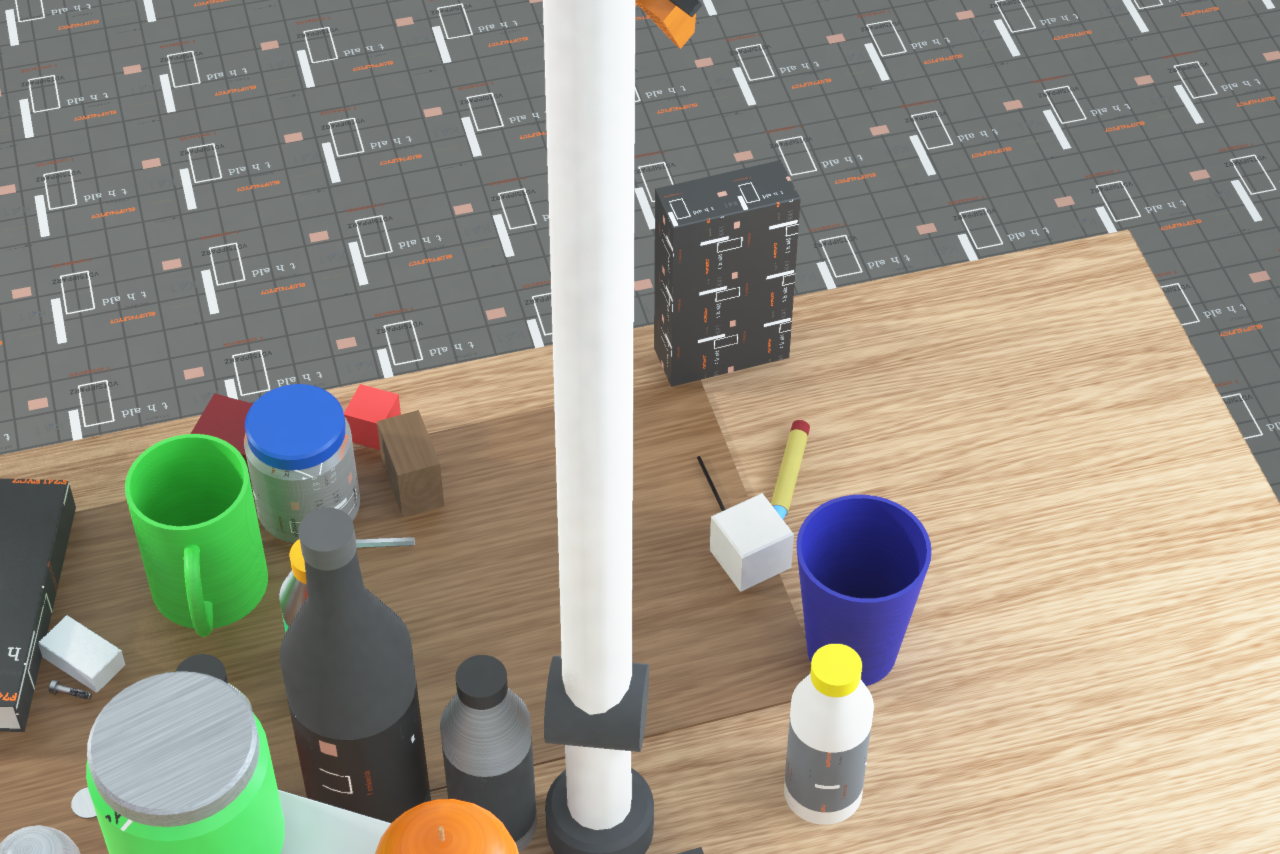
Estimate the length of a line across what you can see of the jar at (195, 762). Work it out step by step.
Actual size ≈ 8.7 cm
Edge pixels: (87, 762), (271, 762)
Size in the image = 271 − 87 = 184 px
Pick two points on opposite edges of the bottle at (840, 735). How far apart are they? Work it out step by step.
Actual size ≈ 4.9 cm
Edge pixels: (789, 729), (869, 739)
Size in the image = √((869 − 789)² + (739 − 729)²) = 81 px
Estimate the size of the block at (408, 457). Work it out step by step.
Actual size ≈ 6.9 cm
Edge pixels: (397, 416), (424, 511)
Size in the image = √((424 − 397)² + (511 − 416)²) = 99 px
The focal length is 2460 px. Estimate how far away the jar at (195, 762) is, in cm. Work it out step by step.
Depth = focal length × actual size ÷ size in the image = 2460 × 8.7 ÷ 184 = 116.3 cm
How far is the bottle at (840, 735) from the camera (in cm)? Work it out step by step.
Depth = focal length × actual size ÷ size in the image = 2460 × 4.9 ÷ 81 = 148.8 cm
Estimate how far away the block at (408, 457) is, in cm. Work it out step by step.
Depth = focal length × actual size ÷ size in the image = 2460 × 6.9 ÷ 99 = 171.5 cm
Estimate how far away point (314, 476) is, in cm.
164.2
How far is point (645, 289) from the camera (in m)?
2.942
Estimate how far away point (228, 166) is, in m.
3.076
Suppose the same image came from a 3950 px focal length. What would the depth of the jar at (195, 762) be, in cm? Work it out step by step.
Depth = focal length × actual size ÷ size in the image = 3950 × 8.7 ÷ 184 = 186.8 cm
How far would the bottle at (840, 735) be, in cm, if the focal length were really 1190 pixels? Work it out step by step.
Depth = focal length × actual size ÷ size in the image = 1190 × 4.9 ÷ 81 = 72.0 cm
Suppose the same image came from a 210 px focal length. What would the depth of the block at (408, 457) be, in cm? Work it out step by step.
Depth = focal length × actual size ÷ size in the image = 210 × 6.9 ÷ 99 = 14.6 cm
